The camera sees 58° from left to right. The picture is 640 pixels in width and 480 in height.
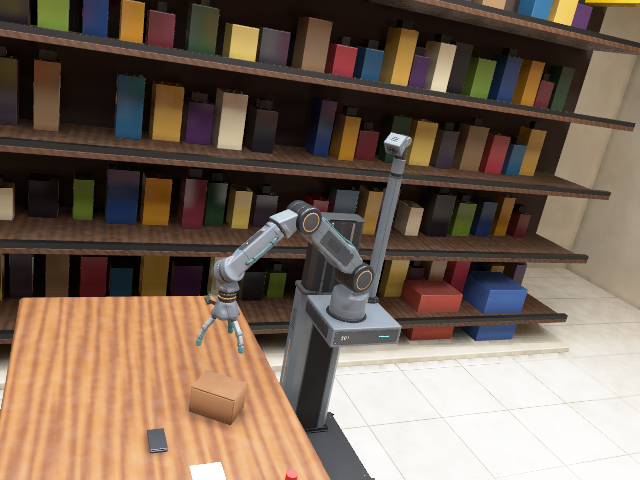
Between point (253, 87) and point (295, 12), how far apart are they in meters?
0.517

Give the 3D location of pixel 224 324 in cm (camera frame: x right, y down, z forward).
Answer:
(-40.4, 35.8, 243.4)

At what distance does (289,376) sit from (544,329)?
9.872 feet

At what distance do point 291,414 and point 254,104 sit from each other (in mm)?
2238

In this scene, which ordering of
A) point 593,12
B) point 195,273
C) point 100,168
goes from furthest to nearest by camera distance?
1. point 593,12
2. point 195,273
3. point 100,168

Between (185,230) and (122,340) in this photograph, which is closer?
(122,340)

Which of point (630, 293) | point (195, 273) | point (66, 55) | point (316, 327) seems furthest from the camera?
point (630, 293)

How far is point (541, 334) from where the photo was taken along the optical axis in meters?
4.682

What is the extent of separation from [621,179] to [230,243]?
4578mm

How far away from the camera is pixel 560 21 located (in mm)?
3933

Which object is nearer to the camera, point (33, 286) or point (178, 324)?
point (178, 324)

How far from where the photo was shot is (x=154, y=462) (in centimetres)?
162.4

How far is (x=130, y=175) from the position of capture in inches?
127.54

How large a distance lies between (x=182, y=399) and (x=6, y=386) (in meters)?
0.547

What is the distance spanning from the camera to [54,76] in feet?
9.573

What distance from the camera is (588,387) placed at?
4090 millimetres

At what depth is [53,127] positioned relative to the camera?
9.851 feet

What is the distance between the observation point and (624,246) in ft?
19.515

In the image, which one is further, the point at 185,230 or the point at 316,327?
the point at 185,230

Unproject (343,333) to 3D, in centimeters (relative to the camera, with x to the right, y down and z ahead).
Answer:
(8.9, 35.3, 217.4)

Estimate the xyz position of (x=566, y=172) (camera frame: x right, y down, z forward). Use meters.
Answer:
(2.619, -0.717, 6.111)

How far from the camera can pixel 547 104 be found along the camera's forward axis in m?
4.199

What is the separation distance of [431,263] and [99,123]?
2.466 metres
